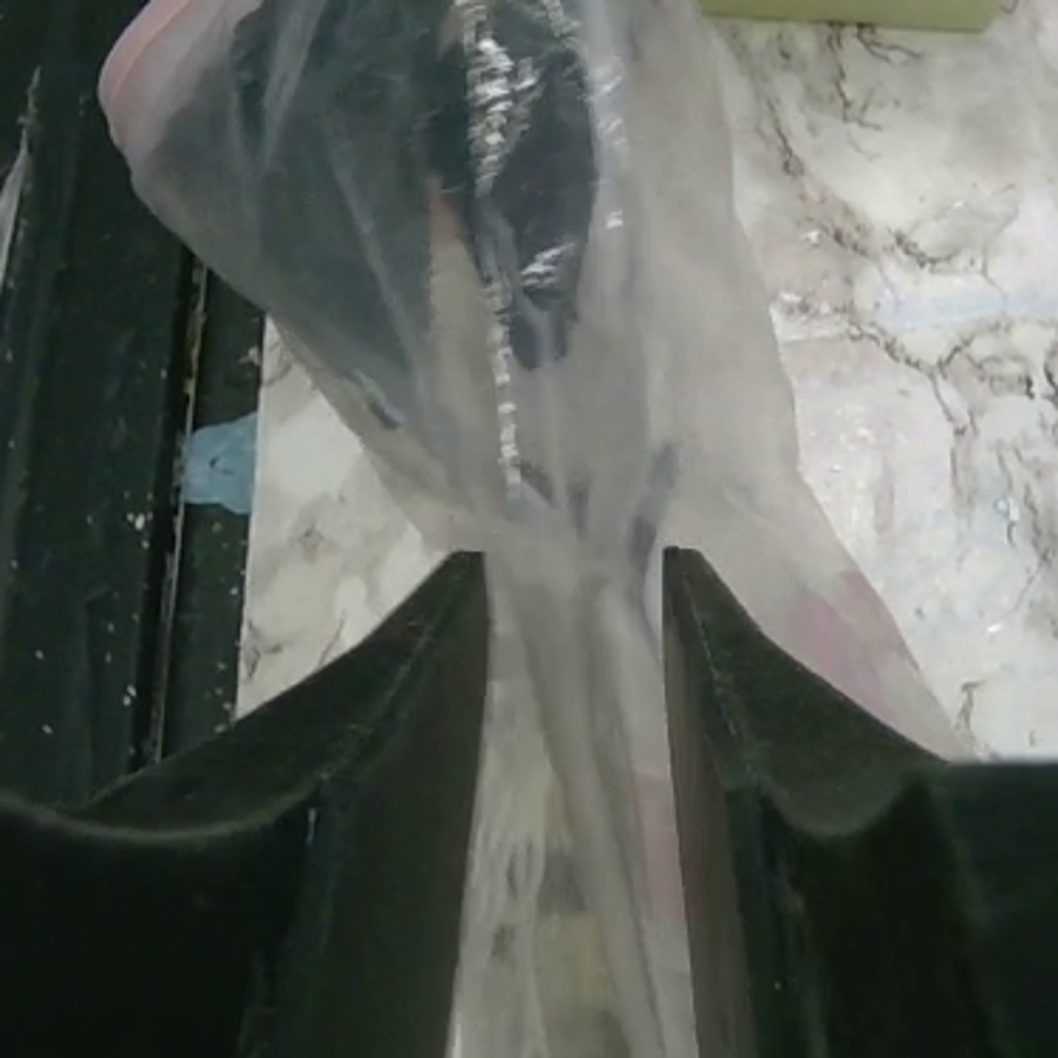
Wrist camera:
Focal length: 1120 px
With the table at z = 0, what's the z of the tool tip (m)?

0.153

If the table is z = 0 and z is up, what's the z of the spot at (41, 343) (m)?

0.000

